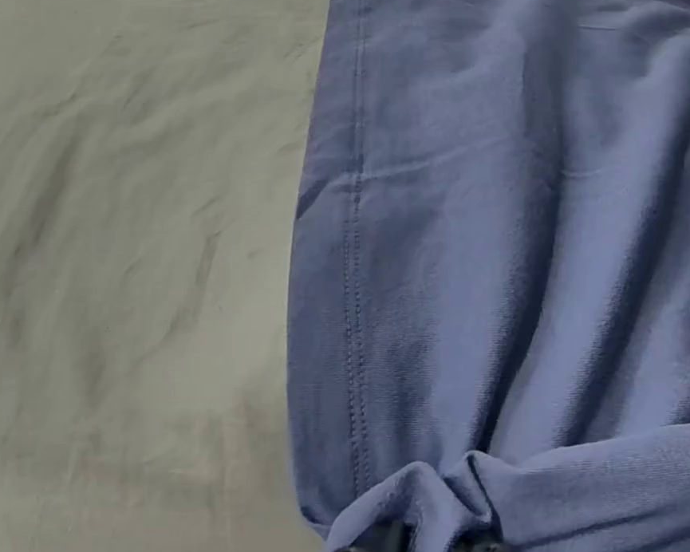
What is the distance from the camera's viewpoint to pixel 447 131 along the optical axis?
0.176m

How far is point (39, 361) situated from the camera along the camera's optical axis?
0.428ft

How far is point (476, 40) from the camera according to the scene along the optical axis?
0.211 meters

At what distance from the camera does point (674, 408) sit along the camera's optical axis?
0.116m

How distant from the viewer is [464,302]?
140 millimetres

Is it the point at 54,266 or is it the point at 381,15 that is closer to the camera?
the point at 54,266

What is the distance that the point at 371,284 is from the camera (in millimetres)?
145

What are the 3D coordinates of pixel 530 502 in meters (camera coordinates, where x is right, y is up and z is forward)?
(0.047, -0.059, 0.100)

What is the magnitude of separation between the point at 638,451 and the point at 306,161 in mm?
147

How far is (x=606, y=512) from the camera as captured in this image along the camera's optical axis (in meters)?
0.095

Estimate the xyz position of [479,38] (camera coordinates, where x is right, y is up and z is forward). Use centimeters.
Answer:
(6.5, 12.7, 21.2)

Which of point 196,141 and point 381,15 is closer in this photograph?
point 196,141

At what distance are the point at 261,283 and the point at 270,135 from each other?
0.065 meters

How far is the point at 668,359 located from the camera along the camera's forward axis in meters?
0.127

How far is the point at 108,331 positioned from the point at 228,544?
0.077m

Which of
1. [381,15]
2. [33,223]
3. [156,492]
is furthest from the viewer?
[381,15]

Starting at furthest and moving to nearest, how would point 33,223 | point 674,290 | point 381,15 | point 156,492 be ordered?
point 381,15
point 33,223
point 674,290
point 156,492

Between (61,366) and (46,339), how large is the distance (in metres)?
0.013

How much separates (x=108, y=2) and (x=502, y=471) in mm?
394

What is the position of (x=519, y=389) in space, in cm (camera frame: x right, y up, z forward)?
(5.4, -3.5, 12.9)

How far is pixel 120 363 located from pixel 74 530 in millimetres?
54

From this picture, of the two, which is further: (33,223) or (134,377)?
(33,223)

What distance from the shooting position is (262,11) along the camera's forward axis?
0.239 m
